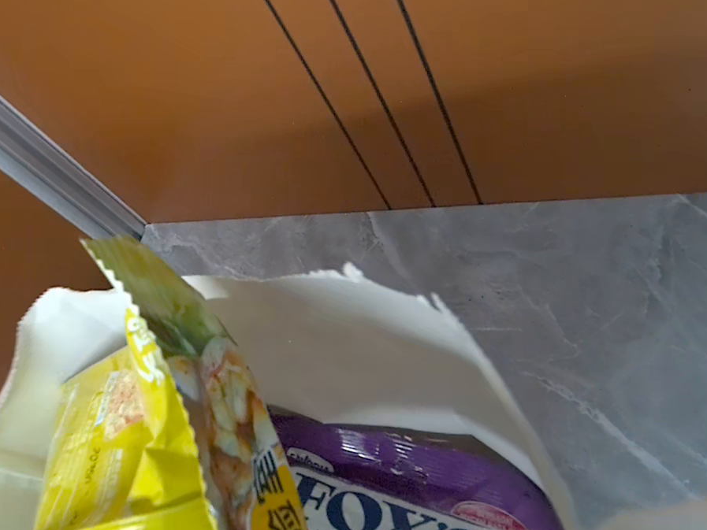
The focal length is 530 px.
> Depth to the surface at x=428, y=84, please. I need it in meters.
About 0.353 m.
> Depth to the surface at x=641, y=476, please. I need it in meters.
About 0.317 m.
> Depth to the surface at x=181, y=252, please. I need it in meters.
About 0.572 m.
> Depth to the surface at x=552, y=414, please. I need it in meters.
About 0.349 m.
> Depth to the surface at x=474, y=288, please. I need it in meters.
About 0.409 m.
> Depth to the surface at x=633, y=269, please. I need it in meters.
About 0.374 m.
